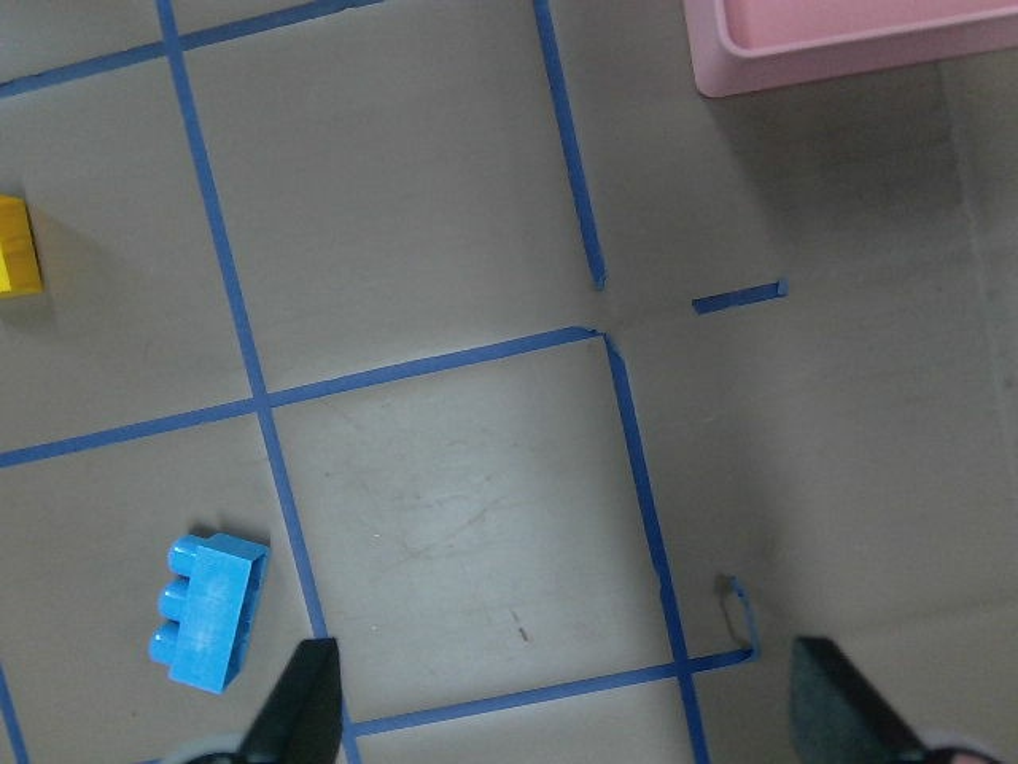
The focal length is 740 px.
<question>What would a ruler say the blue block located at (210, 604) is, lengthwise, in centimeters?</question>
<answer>10.0</answer>
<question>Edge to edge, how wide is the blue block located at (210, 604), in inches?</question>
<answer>2.4</answer>
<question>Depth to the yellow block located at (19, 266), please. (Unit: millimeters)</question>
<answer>482</answer>
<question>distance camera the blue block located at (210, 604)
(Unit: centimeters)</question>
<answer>48.1</answer>
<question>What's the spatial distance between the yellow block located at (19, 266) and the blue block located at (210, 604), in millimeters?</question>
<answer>254</answer>
